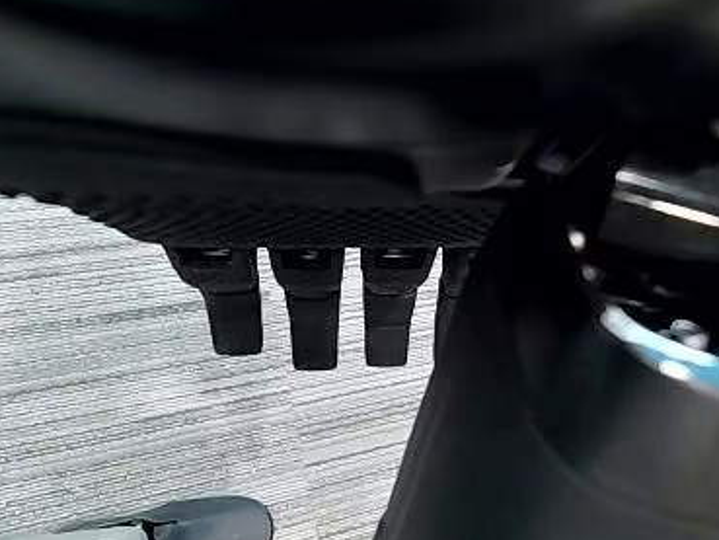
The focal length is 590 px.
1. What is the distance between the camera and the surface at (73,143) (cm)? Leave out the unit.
6.3
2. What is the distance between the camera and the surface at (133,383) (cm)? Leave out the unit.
57.6
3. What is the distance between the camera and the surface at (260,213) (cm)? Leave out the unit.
8.5
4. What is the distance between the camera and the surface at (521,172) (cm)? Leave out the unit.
6.7
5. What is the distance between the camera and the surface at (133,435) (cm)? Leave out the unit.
56.5
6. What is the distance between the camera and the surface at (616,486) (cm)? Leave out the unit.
5.7
